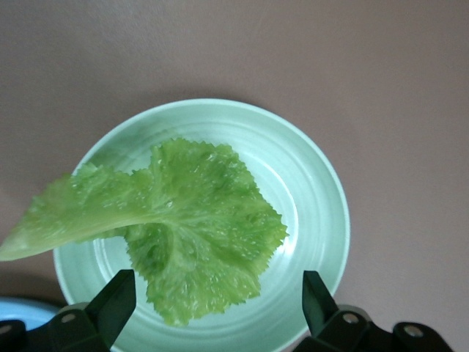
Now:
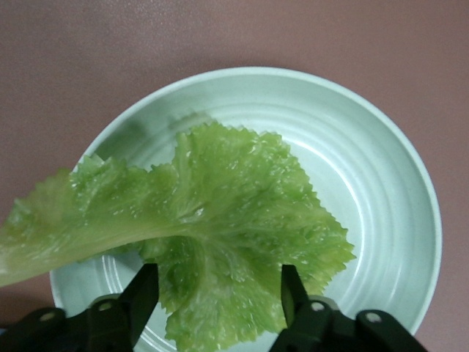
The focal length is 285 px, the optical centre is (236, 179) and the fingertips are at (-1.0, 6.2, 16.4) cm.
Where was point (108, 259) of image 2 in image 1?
[98, 242]
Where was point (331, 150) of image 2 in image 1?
[271, 157]
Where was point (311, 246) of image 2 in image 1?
[255, 229]
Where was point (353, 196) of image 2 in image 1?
[287, 190]
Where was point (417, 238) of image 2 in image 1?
[333, 222]
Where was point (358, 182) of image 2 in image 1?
[291, 180]
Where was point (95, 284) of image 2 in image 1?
[88, 261]
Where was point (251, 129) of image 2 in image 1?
[209, 141]
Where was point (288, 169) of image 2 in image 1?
[237, 171]
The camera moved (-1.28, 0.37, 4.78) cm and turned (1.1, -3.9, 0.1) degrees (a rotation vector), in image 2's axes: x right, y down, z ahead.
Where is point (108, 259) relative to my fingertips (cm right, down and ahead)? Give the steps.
Same point in image 1: (98, 242)
Lens distortion: small
Corrected for the turn = (98, 242) rotated by (-1.1, 3.9, -0.1) degrees = (121, 246)
Shift in x = 121 − 108 = 13 px
Pixels from centre = 121 − 236 = -115 px
Depth = (focal length × move right − pixels from centre × move ahead) / shift = (285 × (-1.28) − (-115) × 4.78) / 13 = (-364.8 − (-549.7)) / 13 = 184.9 / 13 = 14.2 cm
Right of the camera = (x − centre x) × depth / focal length = (108 − 236) × 14.2 / 285 = -6.4 cm
Down from the camera = (y − centre y) × depth / focal length = (259 − 179) × 14.2 / 285 = 4.0 cm
Offset = (right, down, depth) − fingertips = (-6.4, 4.0, 14.2) − (-1.0, 6.2, 16.4) = (-5.4, -2.2, -2.2) cm
Is that point where the fingertips would close? no
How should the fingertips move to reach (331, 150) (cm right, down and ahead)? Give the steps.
Same point in image 1: (271, 157)
Lens distortion: small
Corrected for the turn = (271, 157) rotated by (-1.1, 3.9, -0.1) degrees = (291, 162)
Shift in x = 291 − 331 = -40 px
Pixels from centre = 291 − 236 = 55 px
Depth = (focal length × move right − pixels from centre × move ahead) / shift = (285 × (-1.28) − 55 × 4.78) / (-40) = (-364.8 − 262.9) / (-40) = -627.7 / (-40) = 15.7 cm
Right of the camera = (x − centre x) × depth / focal length = (331 − 236) × 15.7 / 285 = 5.2 cm
Down from the camera = (y − centre y) × depth / focal length = (150 − 179) × 15.7 / 285 = -1.6 cm
Offset = (right, down, depth) − fingertips = (5.2, -1.6, 15.7) − (-1.0, 6.2, 16.4) = (6.2, -7.8, -0.7) cm
Is that point where the fingertips would close? no
